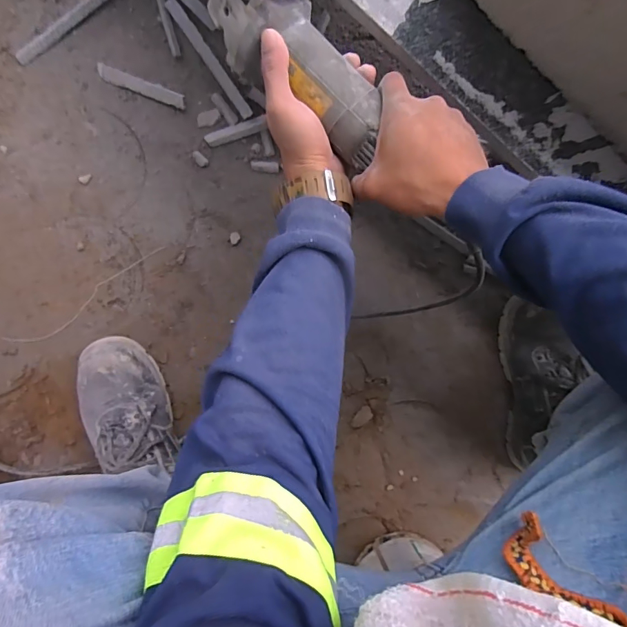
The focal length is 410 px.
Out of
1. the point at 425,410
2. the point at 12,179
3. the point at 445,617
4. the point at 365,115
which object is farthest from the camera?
the point at 425,410

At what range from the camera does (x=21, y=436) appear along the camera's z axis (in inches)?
23.04

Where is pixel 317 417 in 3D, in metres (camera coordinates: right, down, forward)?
(0.003, 0.072, 0.287)

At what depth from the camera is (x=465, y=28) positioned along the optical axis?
0.360 metres

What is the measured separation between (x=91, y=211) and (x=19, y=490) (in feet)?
1.324

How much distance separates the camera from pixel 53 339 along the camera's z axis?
56.4 cm

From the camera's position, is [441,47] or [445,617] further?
[441,47]

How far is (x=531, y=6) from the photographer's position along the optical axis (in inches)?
12.98

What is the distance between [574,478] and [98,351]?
1.659 ft

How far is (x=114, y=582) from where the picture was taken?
208 mm

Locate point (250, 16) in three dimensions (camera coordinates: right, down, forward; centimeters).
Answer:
(-4.8, -22.8, 30.7)

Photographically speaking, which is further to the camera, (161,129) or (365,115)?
(161,129)

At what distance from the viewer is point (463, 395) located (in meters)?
0.670

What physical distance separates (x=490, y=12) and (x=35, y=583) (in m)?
0.505

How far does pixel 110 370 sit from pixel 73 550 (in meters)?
0.339

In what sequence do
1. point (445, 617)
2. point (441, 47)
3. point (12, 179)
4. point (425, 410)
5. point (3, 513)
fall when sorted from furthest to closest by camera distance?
point (425, 410), point (12, 179), point (441, 47), point (445, 617), point (3, 513)

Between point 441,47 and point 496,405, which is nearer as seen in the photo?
point 441,47

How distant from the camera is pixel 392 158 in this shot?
30.6 cm

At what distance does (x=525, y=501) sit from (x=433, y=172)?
0.234 meters

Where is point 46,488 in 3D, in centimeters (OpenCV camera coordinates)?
(-19.3, 12.6, 29.7)

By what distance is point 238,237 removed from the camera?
1.937 feet

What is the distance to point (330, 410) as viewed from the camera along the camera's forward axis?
29.9 centimetres

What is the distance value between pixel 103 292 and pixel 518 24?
1.855 feet
